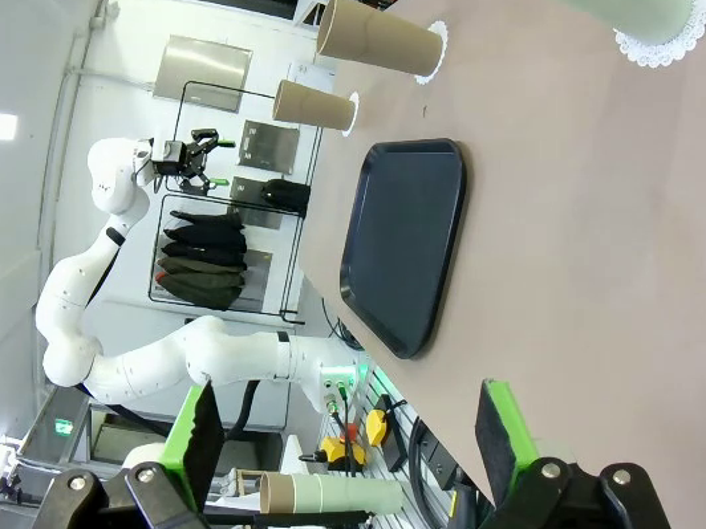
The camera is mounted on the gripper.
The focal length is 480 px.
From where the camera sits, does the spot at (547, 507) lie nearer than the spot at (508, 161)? yep
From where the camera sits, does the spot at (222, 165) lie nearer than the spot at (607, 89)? nope
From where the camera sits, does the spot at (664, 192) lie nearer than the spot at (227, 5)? yep
